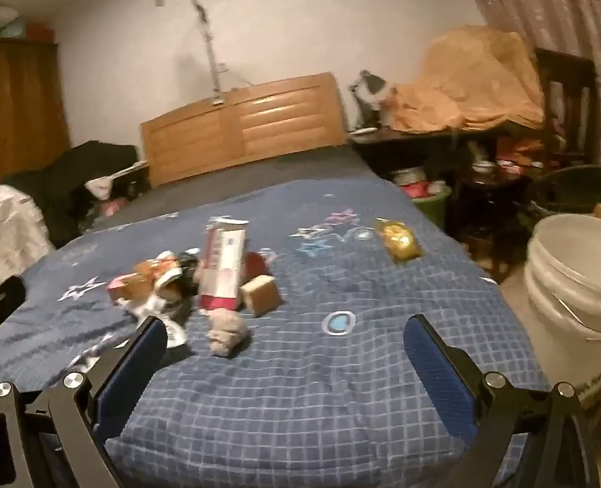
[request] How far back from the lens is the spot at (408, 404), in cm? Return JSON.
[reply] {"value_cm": 20.3}
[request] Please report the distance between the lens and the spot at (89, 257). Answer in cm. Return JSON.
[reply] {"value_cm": 80.5}
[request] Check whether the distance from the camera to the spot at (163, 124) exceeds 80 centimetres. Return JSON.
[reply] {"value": true}
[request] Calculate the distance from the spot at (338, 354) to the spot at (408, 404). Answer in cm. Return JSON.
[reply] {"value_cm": 9.7}
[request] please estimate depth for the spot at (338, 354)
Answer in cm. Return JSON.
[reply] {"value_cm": 28.4}
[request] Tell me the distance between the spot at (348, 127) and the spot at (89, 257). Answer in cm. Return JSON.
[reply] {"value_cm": 177.5}
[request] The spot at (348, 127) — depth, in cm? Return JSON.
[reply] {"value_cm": 194.3}
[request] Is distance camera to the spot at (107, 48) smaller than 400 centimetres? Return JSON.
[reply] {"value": true}
